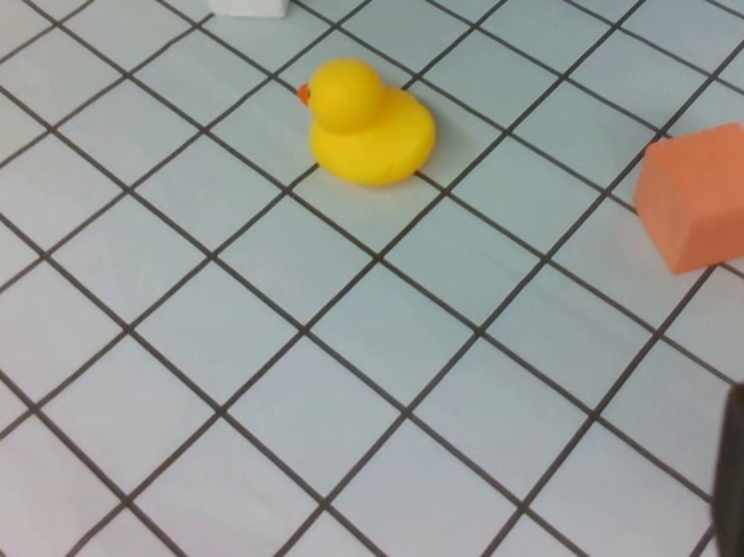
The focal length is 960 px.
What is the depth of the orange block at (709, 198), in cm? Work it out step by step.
Real span ≈ 4.9 cm
Opposite edges: (693, 134), (726, 261)
Span in the image = √((726 − 693)² + (261 − 134)²) = 131 px
Distance from the camera = focal length × real span / span in the image = 960 × 4.9 / 131 = 35.9 cm
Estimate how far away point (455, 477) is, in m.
0.312
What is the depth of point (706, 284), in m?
0.352
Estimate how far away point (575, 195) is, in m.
0.378
